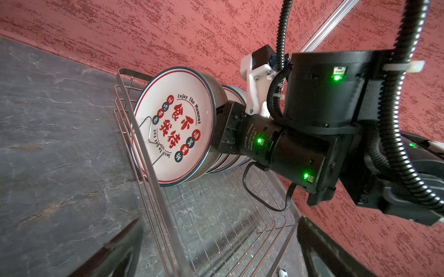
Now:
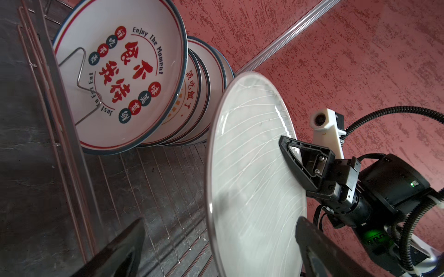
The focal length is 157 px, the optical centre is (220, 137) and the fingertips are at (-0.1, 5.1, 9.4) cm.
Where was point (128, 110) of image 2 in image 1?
[180, 152]
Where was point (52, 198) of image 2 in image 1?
[140, 219]
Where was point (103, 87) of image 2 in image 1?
[163, 138]
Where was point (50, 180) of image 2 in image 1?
[137, 207]
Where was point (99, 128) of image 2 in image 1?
[163, 168]
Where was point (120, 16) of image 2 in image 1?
[168, 89]
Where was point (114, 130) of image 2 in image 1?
[172, 168]
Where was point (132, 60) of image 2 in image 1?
[179, 117]
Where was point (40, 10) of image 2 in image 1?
[128, 98]
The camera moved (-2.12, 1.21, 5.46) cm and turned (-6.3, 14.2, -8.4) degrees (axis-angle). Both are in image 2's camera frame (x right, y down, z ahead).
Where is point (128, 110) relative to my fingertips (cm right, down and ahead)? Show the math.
In image 1: (180, 152)
Lens distortion: small, but non-square pixels can throw off triangulation
Depth by eye ≈ 19.3 cm
Right of the camera ≈ -11.3 cm
Down from the camera ≈ -3.1 cm
From the fingertips = (right, down, depth) - fingertips = (-11.3, -3.1, 19.3) - (-0.1, 5.1, 9.4) = (-11.2, -8.2, 9.9) cm
Would closing now pinch that exact spot? no
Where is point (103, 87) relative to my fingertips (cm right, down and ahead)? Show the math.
In image 1: (163, 138)
Lens distortion: small, but non-square pixels can throw off triangulation
Depth by eye ≈ 20.5 cm
Right of the camera ≈ -15.3 cm
Down from the camera ≈ -6.2 cm
From the fingertips = (right, down, depth) - fingertips = (-15.3, -6.2, 20.5) - (-0.1, 5.1, 9.4) = (-15.2, -11.3, 11.1) cm
Would closing now pinch that exact spot? no
